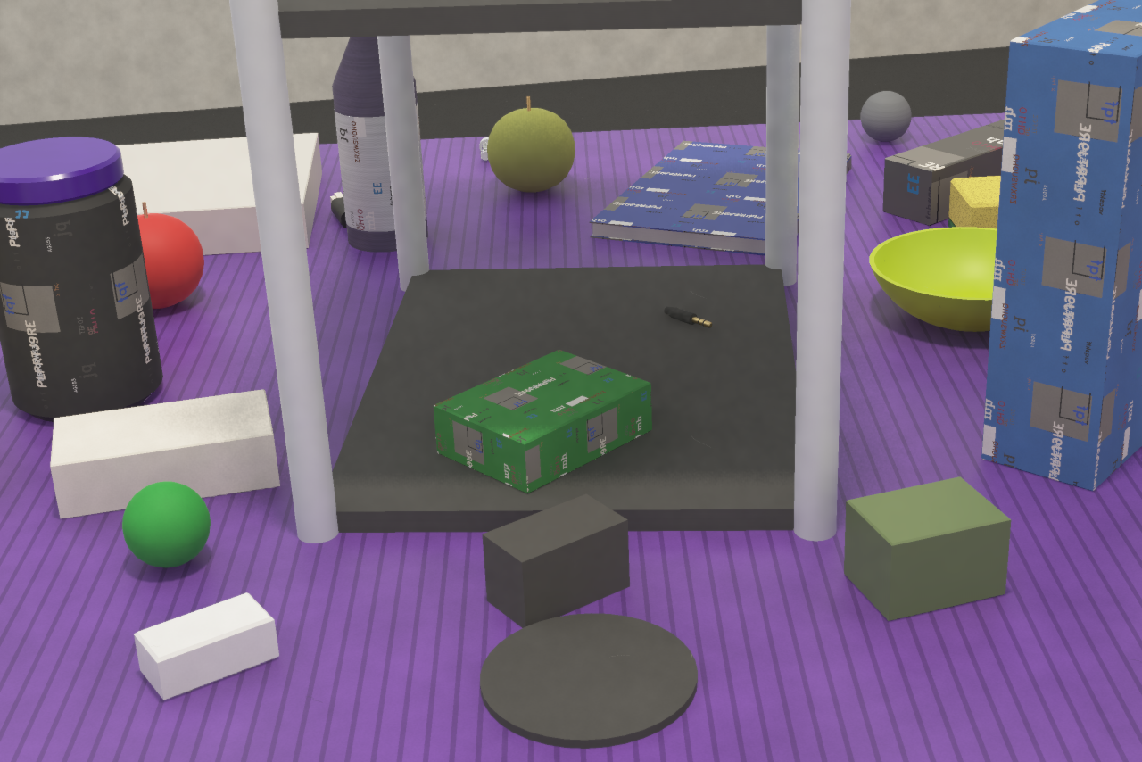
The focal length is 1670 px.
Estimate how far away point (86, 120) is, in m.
3.939
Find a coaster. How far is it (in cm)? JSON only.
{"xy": [588, 681], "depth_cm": 67.6}
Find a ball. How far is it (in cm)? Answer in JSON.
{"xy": [166, 524], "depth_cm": 75.6}
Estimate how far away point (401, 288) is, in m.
1.085
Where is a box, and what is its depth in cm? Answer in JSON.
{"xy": [542, 419], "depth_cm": 81.4}
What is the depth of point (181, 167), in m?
1.236
